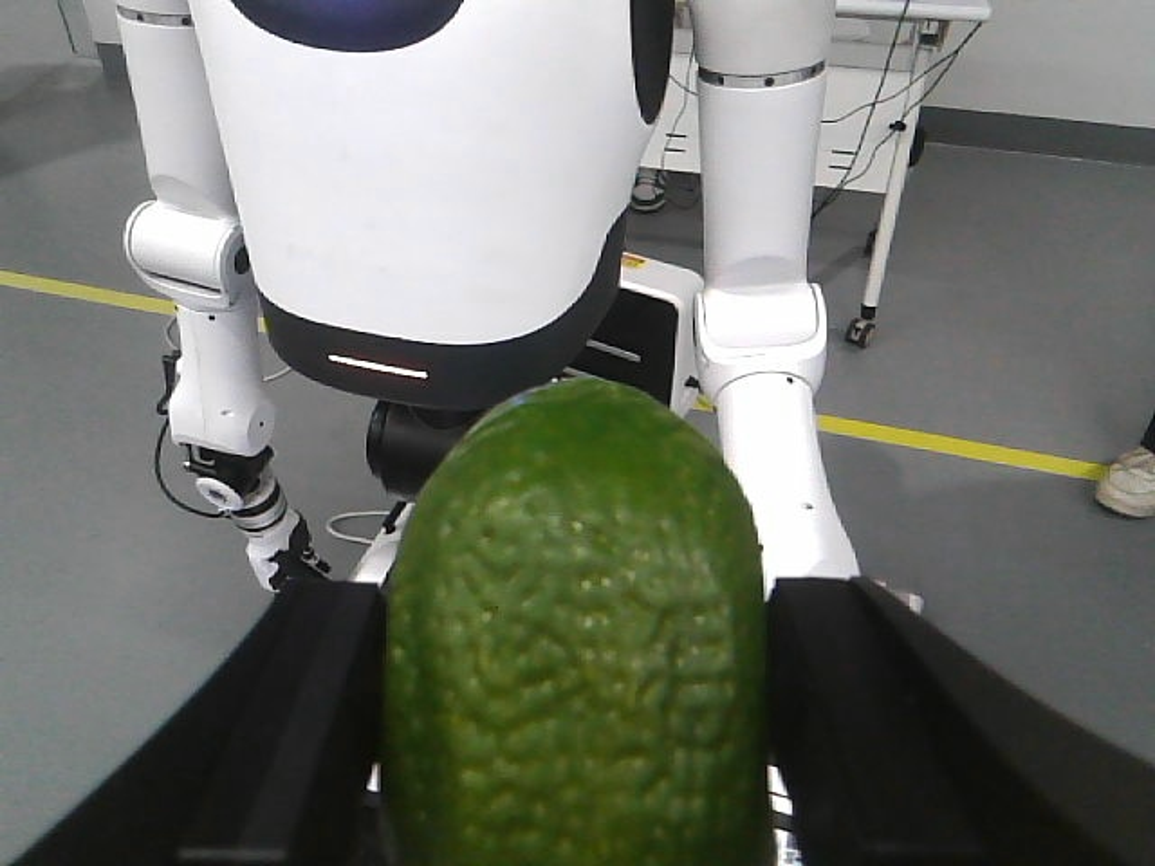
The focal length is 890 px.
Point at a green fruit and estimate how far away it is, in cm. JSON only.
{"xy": [574, 654], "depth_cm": 9.6}
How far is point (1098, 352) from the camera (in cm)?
217.6
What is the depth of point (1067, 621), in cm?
152.8
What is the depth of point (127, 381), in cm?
209.2
